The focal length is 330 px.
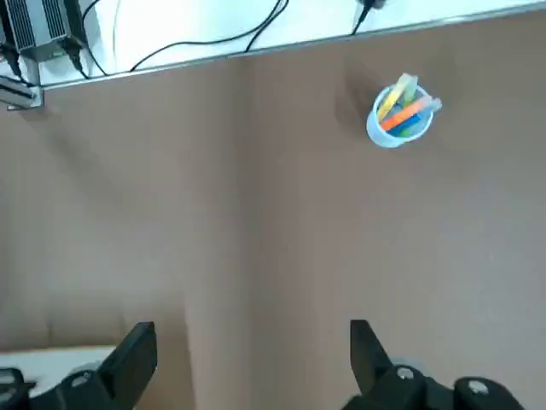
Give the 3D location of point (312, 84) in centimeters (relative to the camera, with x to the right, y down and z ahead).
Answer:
(7.2, -22.9, 61.7)

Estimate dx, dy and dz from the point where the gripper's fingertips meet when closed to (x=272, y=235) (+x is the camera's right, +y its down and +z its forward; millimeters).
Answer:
(6, 1, 481)

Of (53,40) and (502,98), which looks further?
(53,40)

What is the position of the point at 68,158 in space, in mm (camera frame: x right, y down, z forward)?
(-432, -101, 689)

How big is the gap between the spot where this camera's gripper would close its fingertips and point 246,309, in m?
0.517

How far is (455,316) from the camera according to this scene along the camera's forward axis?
597mm

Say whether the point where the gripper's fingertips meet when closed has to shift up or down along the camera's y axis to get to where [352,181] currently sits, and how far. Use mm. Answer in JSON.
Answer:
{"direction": "up", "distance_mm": 101}

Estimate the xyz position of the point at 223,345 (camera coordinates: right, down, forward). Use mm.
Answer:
(-100, 277, 657)

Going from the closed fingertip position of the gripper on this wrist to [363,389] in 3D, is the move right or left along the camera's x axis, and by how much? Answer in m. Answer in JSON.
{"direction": "right", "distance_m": 0.041}

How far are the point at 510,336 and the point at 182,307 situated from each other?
614 millimetres

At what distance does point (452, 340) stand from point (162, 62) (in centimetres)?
76.5

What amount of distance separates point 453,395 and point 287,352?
1.937 ft

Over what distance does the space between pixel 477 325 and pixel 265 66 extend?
2.022ft

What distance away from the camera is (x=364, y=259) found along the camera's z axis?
615 mm

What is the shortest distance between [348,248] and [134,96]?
52.1 centimetres

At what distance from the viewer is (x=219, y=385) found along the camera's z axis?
2.169 ft

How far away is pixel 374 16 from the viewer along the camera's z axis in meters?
0.598

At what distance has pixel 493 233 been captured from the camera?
22.98 inches

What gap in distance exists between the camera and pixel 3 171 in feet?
2.330

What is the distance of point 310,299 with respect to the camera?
63.1cm

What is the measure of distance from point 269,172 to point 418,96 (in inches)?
11.21

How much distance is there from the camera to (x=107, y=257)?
0.685 metres

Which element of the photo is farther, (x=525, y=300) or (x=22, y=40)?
(x=22, y=40)

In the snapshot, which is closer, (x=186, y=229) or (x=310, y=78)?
(x=310, y=78)

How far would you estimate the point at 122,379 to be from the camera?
0.356 feet
